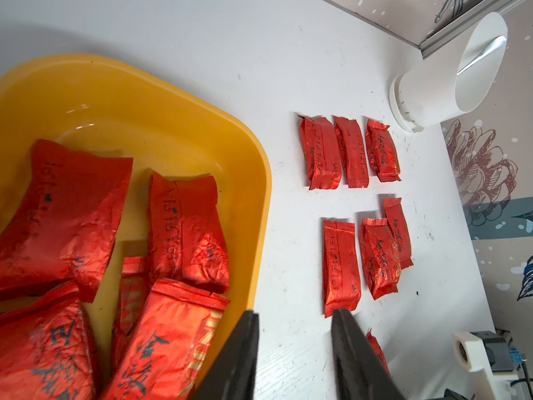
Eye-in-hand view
Input: What planar nudge makes the fingers point straight at the red foil tea bag seen at (x=157, y=372)? Give it in m.
Output: left 0.09, down 0.08
Input: Along the line the hand is pointing, how far ahead of the fingertips does the red foil tea bag seen at (x=157, y=372) lie? Give it in m. Just the number.
Output: 0.02
